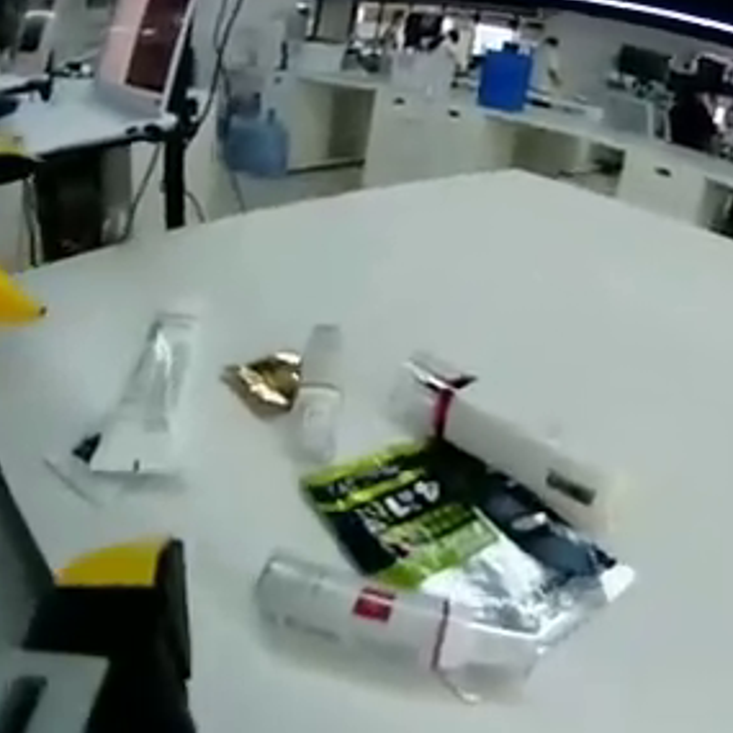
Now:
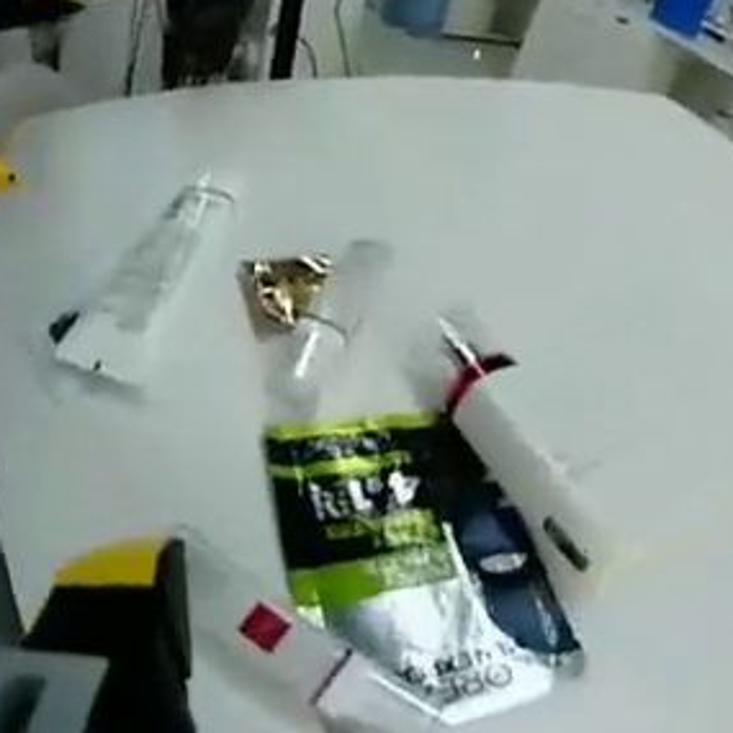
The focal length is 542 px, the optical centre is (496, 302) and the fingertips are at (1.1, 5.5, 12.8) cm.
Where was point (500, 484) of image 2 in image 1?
[502, 471]
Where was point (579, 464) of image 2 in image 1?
[554, 425]
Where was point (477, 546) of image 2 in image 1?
[504, 515]
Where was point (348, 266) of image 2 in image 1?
[317, 348]
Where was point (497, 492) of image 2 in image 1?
[502, 477]
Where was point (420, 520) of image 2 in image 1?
[451, 510]
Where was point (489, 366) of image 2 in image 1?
[459, 385]
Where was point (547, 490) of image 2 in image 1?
[539, 455]
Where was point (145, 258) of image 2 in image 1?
[143, 376]
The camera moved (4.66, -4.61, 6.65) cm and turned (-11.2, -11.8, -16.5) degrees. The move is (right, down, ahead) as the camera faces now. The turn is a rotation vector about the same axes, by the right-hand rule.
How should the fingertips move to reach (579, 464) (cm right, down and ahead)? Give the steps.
Match in image 1: (554, 425)
Lens distortion: small
Corrected for the turn = (554, 425) rotated by (11.2, 11.8, 16.5) degrees = (643, 348)
Disparity in y = 348 - 464 = -116 px
Pixels from centre = 348 - 302 = 46 px
Depth = (focal length * move down - pixels from centre * move ahead) / disparity = (542 * (-4.61) - 46 * 6.65) / (-116) = (-2498.62 - 305.9) / (-116) = -2804.52 / (-116) = 24.2 cm
Right of the camera ~ 3.9 cm
Down from the camera ~ 7.6 cm
From the fingertips = (right, down, depth) - fingertips = (3.9, 7.6, 24.2) - (1.1, 5.5, 12.8) = (2.8, 2.1, 11.4) cm
Between the fingers? no
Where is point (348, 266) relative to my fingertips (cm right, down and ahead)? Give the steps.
Match in image 1: (317, 348)
Lens distortion: small
Corrected for the turn = (317, 348) rotated by (11.2, 11.8, 16.5) degrees = (442, 208)
Disparity in x = 442 - 348 = 94 px
Pixels from centre = 442 - 496 = -54 px
Depth = (focal length * move right - pixels from centre * move ahead) / disparity = (542 * 4.66 - (-54) * 6.65) / 94 = (2525.72 - (-359.1)) / 94 = 2884.82 / 94 = 30.7 cm
Right of the camera ~ -8.6 cm
Down from the camera ~ -2.1 cm
From the fingertips = (right, down, depth) - fingertips = (-8.6, -2.1, 30.7) - (1.1, 5.5, 12.8) = (-9.7, -7.6, 17.9) cm
Between the fingers? no
